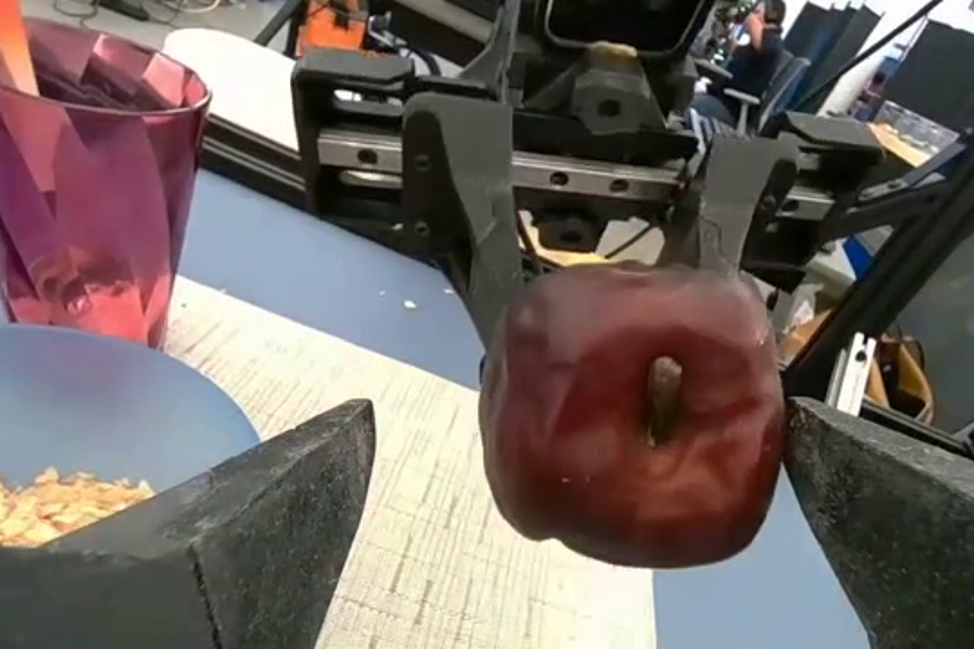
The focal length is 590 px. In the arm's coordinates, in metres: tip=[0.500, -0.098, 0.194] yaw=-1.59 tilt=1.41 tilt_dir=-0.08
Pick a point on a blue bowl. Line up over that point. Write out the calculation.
Blue bowl: pixel (71, 399)
Where the gripper would land: (579, 431)
Error right in the image ≈ -0.158 m
Error up in the image ≈ 0.107 m
Image right, in the arm's axes = (cos(yaw), sin(yaw)) = (cos(-1.59), sin(-1.59)) = (-0.019, -1.000)
Image up, in the arm's axes = (-sin(yaw), cos(yaw)) = (1.000, -0.019)
Move = error right × image right + error up × image up = -0.158 × (-0.019, -1.000) + 0.107 × (1.000, -0.019) = (0.110, 0.156) m
New position = tip + move = (0.500, -0.098) + (0.110, 0.156) = (0.610, 0.058) m
Length of the move = √(0.110² + 0.156²) = 0.191 m
Lined up before moving (within 0.02 m)? 0.191 ≥ 0.02, so no
